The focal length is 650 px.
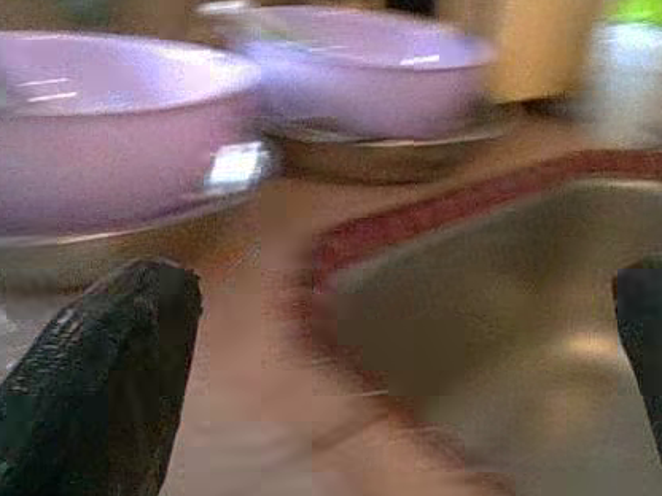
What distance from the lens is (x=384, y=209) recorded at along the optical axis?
0.318 meters

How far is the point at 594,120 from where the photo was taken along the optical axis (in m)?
0.433

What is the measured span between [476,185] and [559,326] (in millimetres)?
146

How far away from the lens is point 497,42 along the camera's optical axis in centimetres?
41.3

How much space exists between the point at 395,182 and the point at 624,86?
0.185 m

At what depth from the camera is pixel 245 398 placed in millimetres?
189

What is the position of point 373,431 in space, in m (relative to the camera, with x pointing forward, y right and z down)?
(0.182, 0.012, 0.052)

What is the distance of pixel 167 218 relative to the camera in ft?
0.730

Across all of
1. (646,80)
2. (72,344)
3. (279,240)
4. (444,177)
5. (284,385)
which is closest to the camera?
(72,344)

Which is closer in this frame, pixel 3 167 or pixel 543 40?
pixel 3 167

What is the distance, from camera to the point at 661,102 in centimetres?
42.2

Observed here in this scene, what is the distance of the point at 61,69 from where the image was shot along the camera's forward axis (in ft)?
0.997

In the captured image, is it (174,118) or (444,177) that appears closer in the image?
(174,118)

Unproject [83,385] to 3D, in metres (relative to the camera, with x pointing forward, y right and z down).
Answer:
(0.066, -0.025, 0.014)

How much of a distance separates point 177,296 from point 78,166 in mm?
135

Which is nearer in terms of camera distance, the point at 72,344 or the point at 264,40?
the point at 72,344

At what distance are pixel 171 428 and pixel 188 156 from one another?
153 mm

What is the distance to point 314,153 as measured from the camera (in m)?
0.328

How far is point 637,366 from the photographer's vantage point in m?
0.092

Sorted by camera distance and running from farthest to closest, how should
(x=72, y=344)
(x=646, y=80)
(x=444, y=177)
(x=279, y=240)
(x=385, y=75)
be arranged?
(x=646, y=80), (x=444, y=177), (x=385, y=75), (x=279, y=240), (x=72, y=344)

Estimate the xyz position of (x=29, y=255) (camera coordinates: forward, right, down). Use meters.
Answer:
(0.209, -0.097, 0.002)

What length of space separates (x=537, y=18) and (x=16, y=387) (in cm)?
42.7

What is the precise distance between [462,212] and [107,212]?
19.2 cm
